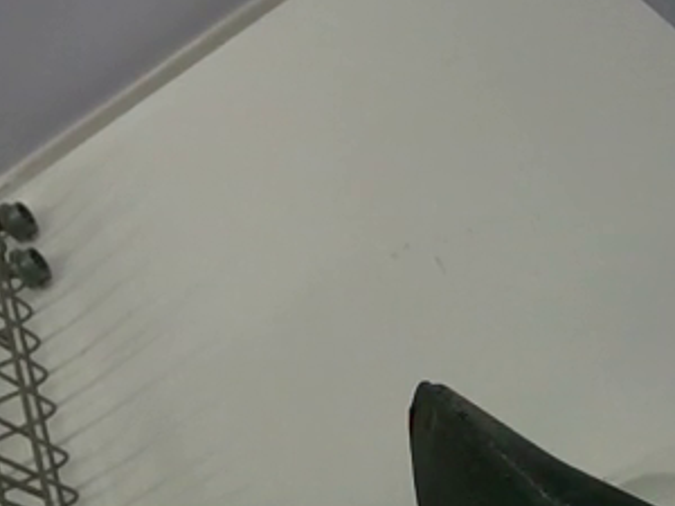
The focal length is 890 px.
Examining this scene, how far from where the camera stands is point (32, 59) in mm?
704

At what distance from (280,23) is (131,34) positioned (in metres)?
0.124

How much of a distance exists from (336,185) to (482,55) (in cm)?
13.5

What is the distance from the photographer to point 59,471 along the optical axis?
59.3cm

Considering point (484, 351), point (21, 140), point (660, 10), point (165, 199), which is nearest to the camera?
point (484, 351)

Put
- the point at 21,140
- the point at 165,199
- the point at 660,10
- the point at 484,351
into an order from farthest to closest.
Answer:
the point at 21,140 > the point at 165,199 > the point at 660,10 > the point at 484,351

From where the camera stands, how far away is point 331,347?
1.857 ft

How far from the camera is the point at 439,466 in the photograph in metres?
0.133

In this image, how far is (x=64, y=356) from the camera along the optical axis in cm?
64.1

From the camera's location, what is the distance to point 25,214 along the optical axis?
0.702 meters

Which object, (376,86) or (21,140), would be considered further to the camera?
(21,140)

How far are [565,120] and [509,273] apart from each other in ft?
0.363

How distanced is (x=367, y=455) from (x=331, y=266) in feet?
0.437

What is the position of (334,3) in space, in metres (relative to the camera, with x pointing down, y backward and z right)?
(-0.196, -0.714, -0.005)

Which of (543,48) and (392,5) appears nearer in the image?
(543,48)

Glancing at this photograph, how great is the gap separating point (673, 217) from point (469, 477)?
45.0cm

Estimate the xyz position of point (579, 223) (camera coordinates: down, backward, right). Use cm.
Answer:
(-1.7, -55.0, 14.2)

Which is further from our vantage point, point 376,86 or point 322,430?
point 376,86

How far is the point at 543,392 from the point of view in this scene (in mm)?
507

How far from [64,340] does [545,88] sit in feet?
1.257

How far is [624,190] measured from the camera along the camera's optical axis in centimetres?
55.1

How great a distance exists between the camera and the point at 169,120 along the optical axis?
719mm

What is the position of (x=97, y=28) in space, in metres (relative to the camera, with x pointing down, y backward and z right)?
(-0.183, -0.712, -0.195)
